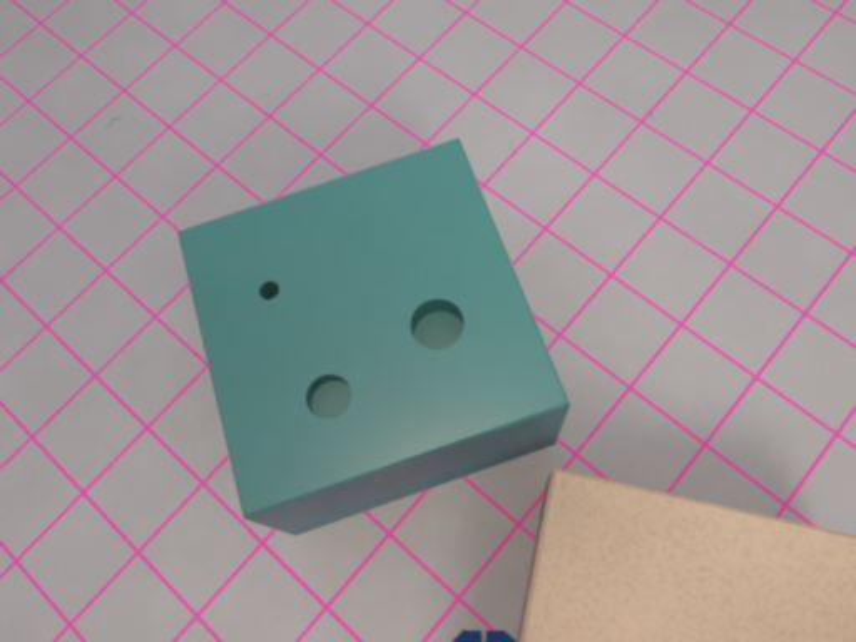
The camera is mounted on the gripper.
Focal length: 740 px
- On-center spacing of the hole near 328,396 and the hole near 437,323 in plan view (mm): 25
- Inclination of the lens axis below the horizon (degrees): 69
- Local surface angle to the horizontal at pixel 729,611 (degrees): 0
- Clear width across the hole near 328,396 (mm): 9
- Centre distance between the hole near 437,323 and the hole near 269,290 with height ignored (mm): 35
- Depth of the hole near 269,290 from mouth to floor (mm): 7
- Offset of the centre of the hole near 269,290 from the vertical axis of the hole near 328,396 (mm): 26
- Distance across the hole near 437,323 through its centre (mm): 10
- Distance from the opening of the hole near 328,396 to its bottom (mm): 5
